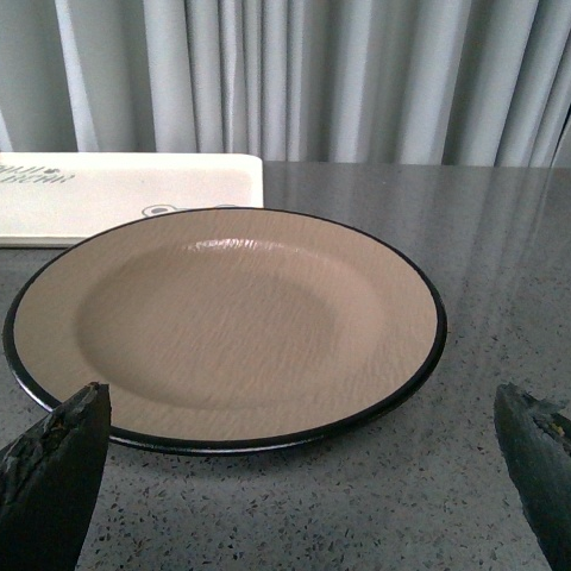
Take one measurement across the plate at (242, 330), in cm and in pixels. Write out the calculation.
Physical size ≈ 20.5 cm
Edge pixels: (4, 331), (445, 331)
Size in the image = 445 - 4 = 441 px
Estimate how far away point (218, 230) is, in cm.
33.8
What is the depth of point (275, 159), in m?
0.65
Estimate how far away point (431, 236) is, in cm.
44.1
